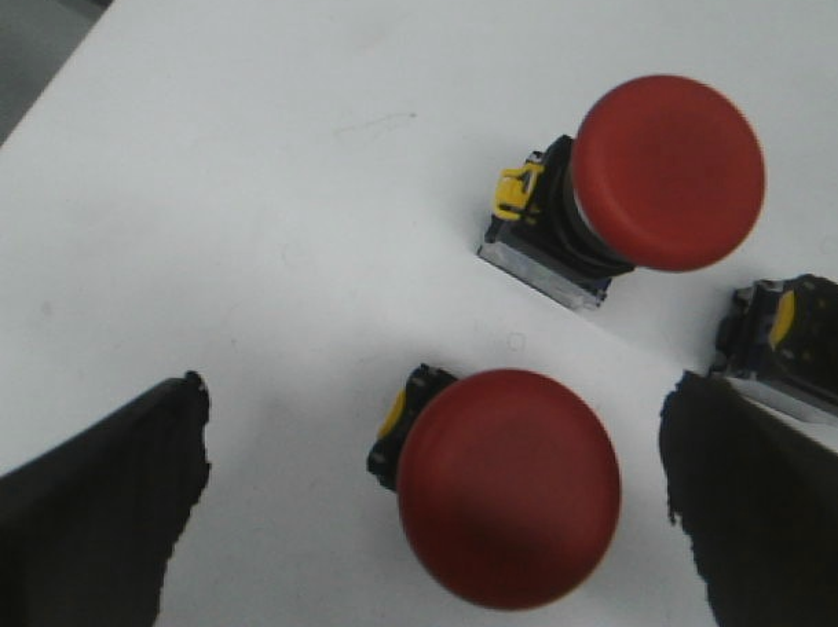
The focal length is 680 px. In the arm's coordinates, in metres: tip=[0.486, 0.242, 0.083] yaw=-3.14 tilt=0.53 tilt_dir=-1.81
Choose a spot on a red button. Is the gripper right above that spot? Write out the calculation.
Red button: at (509, 483)
Spot straight below the gripper: (439, 463)
Gap right in the image ~ 0.013 m
Gap up in the image ~ -0.003 m
Image right, in the arm's axes = (cos(yaw), sin(yaw)) = (cos(-3.14), sin(-3.14)) = (-1.000, -0.002)
Image up, in the arm's axes = (-sin(yaw), cos(yaw)) = (0.002, -1.000)
Move = gap right * image right + gap up * image up = 0.013 * (-1.000, -0.002) + (-0.003) * (0.002, -1.000) = (-0.013, 0.003) m
Goal = tip + move = (0.486, 0.242) + (-0.013, 0.003) = (0.473, 0.245) m
Distance to move = sqrt((-0.013)**2 + 0.003**2) = 0.013 m
Lined up (within 0.02 m)? 0.013 < 0.02, so yes
